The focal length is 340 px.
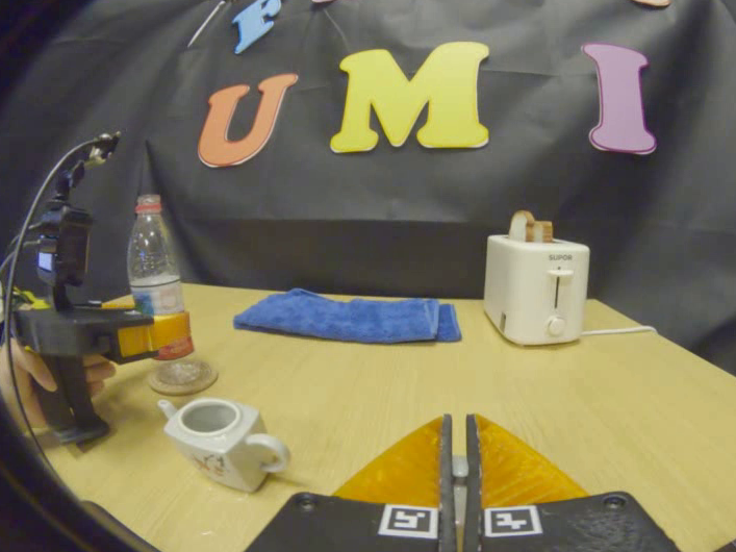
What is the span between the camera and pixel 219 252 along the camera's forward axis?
93.9cm

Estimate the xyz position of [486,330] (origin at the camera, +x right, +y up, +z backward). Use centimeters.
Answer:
(19.5, -10.3, -53.8)

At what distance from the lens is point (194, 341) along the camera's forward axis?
19.72 inches

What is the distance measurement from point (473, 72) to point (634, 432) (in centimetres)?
79.9

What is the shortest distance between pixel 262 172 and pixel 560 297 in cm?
78.1

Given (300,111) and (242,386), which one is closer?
(242,386)

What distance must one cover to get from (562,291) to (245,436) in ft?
1.427

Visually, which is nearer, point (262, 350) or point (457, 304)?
point (262, 350)

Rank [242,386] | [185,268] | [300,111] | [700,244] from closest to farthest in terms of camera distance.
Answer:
1. [242,386]
2. [700,244]
3. [300,111]
4. [185,268]

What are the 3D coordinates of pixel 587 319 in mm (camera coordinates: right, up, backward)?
(408, -90, -543)

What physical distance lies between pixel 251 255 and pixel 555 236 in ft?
2.482

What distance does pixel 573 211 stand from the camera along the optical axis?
0.605 meters

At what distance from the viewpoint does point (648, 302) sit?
56.3cm

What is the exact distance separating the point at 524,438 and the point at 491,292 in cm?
38.8

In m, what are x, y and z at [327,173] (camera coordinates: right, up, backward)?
(-0.106, 0.275, -0.786)

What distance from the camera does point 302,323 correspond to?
1.781 ft

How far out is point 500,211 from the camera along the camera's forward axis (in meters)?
0.657

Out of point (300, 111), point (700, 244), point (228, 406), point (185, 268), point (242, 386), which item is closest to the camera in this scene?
point (228, 406)

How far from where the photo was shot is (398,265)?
77.0 cm

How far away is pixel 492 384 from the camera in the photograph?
345mm

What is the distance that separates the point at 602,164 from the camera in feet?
1.784

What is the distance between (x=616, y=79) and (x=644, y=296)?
556 millimetres
